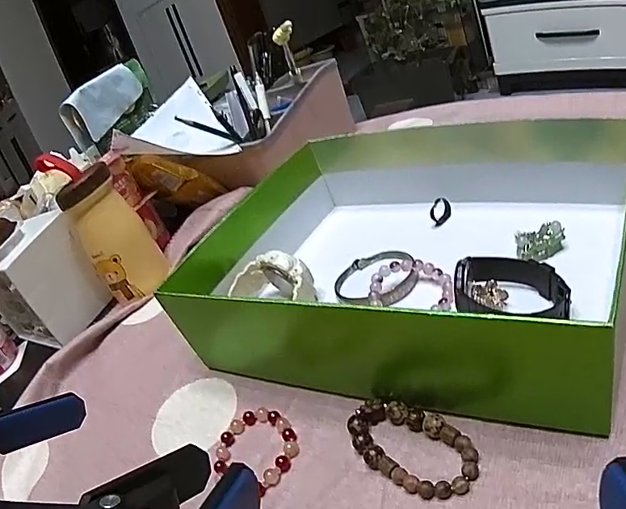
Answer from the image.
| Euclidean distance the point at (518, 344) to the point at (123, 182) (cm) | 49 |
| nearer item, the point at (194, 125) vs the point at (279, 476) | point at (279, 476) |
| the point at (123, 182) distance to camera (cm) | 54 |
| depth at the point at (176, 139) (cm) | 52 |
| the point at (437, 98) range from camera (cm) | 176 |
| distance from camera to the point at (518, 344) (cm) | 18 |
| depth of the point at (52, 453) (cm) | 35 |
